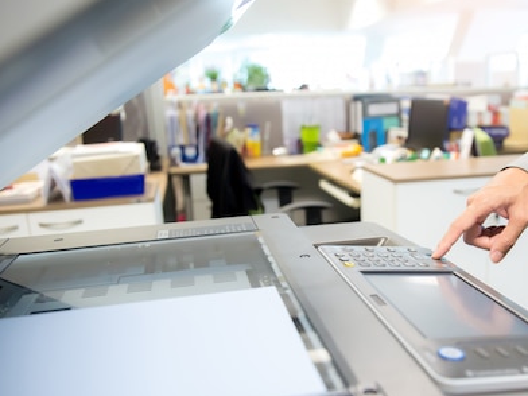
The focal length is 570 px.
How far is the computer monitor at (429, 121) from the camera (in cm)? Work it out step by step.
Edges: (418, 98), (418, 150)
Physical span ≈ 32.0 cm
Apparent span = 150 - 98 = 52 px
Distance = focal length * physical span / apparent span = 570 * 32.0 / 52 = 350.8 cm
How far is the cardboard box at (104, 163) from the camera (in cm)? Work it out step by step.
Edges: (70, 163), (146, 156)
Physical span ≈ 29.3 cm
Apparent span = sqrt((146 - 70)^2 + (163 - 156)^2) = 76 px
Distance = focal length * physical span / apparent span = 570 * 29.3 / 76 = 219.8 cm
